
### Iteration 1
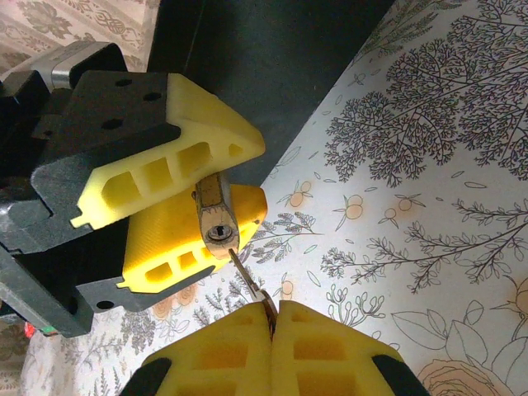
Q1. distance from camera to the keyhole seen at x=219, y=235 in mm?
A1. about 111 mm

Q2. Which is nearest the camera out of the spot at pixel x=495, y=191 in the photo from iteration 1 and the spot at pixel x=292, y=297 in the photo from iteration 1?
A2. the spot at pixel x=495, y=191 in the photo from iteration 1


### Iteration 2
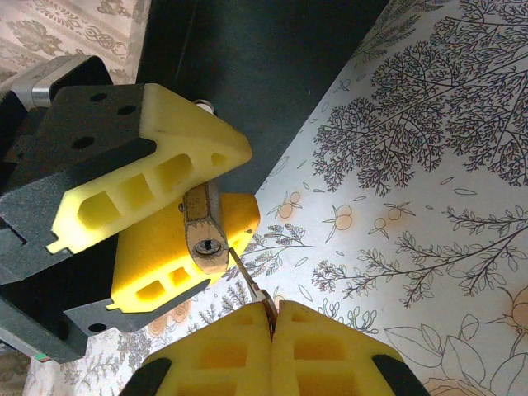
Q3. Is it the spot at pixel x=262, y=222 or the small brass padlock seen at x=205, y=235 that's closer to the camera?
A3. the small brass padlock seen at x=205, y=235

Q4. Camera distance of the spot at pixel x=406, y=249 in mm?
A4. about 155 mm

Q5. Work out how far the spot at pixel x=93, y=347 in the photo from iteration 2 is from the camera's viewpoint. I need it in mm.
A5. about 409 mm

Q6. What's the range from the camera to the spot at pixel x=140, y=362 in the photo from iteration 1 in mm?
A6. about 313 mm

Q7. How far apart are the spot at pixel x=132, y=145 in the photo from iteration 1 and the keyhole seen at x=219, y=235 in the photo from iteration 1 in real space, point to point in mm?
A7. about 41 mm

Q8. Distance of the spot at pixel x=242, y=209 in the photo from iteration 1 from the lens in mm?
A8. about 135 mm

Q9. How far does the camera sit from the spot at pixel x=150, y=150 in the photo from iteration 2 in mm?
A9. about 88 mm

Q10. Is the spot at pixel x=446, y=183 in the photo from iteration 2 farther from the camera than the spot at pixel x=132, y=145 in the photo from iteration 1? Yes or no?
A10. yes

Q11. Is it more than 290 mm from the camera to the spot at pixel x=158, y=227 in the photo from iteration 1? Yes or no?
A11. no

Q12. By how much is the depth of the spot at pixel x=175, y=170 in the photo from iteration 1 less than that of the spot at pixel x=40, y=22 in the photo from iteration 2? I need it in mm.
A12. 382 mm

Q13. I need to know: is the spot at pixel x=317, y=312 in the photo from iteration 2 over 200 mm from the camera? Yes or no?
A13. no

